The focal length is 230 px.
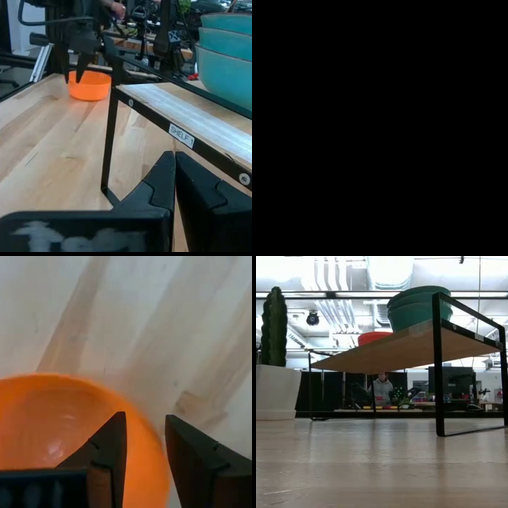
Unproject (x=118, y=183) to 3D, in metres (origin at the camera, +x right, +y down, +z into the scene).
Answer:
(-0.011, 0.082, 0.333)

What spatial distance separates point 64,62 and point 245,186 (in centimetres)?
47.0

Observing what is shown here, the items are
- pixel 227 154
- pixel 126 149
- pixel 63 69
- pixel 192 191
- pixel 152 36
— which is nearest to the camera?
pixel 192 191

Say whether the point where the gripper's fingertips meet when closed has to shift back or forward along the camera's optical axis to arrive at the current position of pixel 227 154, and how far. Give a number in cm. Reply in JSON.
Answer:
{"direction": "forward", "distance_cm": 4.0}

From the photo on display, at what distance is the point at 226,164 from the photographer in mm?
145

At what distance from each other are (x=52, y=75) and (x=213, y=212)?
29.88 inches

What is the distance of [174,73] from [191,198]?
26.39 inches

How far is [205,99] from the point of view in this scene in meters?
0.241

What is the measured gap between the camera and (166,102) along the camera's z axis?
22.4 centimetres

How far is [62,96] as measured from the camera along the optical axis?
602mm

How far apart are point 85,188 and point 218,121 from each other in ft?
0.669

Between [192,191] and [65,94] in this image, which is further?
[65,94]

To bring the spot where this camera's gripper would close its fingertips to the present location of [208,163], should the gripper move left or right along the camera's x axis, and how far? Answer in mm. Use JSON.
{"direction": "right", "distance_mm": 37}

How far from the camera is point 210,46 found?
19.6 centimetres

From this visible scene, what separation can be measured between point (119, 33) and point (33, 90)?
4.876ft

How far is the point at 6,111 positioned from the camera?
49.5 centimetres

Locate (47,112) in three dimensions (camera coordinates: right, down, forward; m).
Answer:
(-0.164, -0.029, 0.511)

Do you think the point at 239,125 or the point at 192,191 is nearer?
the point at 192,191

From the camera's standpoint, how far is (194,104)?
22.5 cm

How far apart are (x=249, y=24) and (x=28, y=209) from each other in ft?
0.971

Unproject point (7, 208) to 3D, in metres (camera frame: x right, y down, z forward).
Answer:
(-0.134, 0.095, 0.281)

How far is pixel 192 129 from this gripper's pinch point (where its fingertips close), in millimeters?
75

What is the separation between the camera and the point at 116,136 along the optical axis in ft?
1.472

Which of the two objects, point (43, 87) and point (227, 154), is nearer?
point (227, 154)

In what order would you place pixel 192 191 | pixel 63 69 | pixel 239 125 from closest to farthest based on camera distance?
pixel 192 191 → pixel 239 125 → pixel 63 69

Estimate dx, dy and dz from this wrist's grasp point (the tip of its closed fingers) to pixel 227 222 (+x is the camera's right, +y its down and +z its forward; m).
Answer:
(-0.002, 0.004, -0.056)

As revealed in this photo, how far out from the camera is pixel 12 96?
0.568 meters
